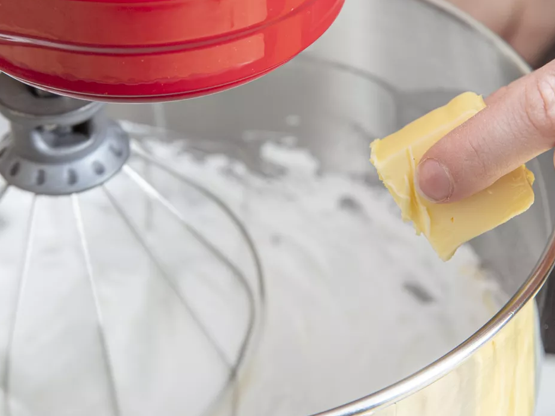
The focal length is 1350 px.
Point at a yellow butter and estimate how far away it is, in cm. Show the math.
Location: (456, 213)
Edge pixels: (395, 132), (496, 225)
Size in pixels = sqrt((496 - 395)**2 + (225 - 132)**2) = 137 px
Actual size ~ 4.0 cm
Distance = focal length * actual size / size in pixels = 1350 * 4.0 / 137 = 39.4 cm
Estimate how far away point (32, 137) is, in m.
0.417
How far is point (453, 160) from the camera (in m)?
0.372
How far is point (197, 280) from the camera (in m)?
0.517
